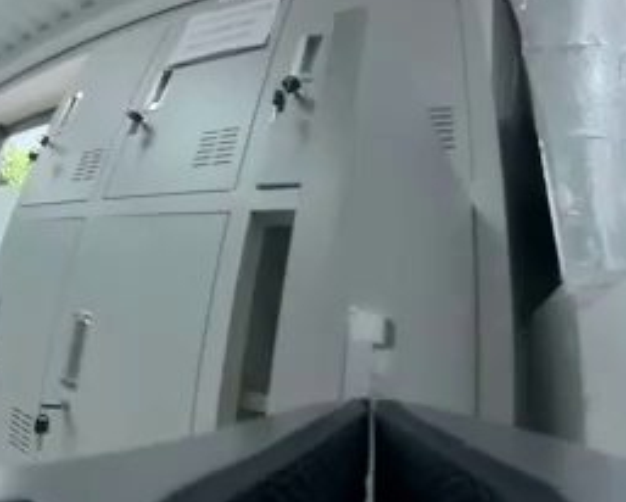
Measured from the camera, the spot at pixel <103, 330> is 48.2 cm away.
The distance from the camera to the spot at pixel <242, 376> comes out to 41.6 cm.
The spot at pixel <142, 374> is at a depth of 43.5 cm.
